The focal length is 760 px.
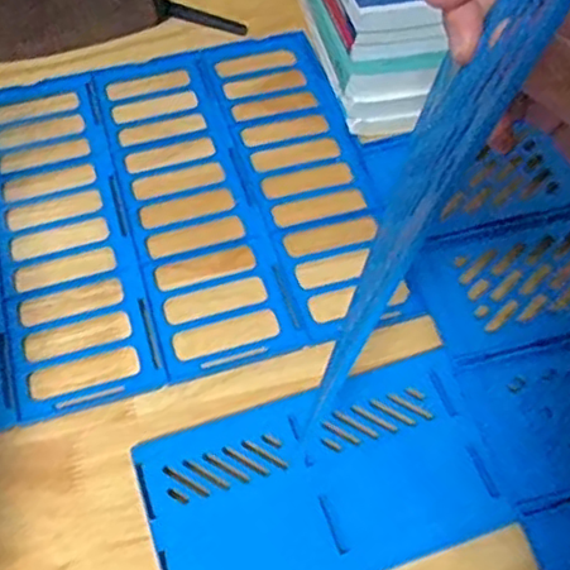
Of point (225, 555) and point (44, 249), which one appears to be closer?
point (225, 555)

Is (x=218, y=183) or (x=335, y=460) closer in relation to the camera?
(x=335, y=460)

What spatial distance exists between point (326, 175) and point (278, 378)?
0.15m

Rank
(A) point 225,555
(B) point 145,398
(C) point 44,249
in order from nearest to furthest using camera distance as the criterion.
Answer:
(A) point 225,555 < (B) point 145,398 < (C) point 44,249

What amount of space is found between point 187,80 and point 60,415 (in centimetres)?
25.2

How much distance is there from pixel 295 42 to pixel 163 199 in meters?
0.16

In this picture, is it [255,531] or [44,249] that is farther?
[44,249]

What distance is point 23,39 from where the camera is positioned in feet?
1.74

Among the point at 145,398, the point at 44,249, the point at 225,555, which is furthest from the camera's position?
the point at 44,249

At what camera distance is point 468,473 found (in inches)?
15.10

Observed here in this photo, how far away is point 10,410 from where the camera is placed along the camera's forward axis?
0.40 metres

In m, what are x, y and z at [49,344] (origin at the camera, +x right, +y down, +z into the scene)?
(-0.132, 0.033, 0.423)

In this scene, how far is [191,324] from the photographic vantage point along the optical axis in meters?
0.43

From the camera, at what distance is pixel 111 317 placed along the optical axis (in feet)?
1.41

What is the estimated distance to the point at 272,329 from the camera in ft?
1.40

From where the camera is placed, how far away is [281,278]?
0.44 m

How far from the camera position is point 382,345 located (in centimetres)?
42.1

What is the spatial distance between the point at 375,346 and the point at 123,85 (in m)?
0.26

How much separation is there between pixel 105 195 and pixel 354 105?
170 millimetres

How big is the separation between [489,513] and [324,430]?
89mm

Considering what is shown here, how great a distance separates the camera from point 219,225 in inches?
18.31

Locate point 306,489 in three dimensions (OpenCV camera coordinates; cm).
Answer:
(1.0, 10.1, 37.9)

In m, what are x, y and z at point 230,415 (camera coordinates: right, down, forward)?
(-0.029, 0.069, 0.403)
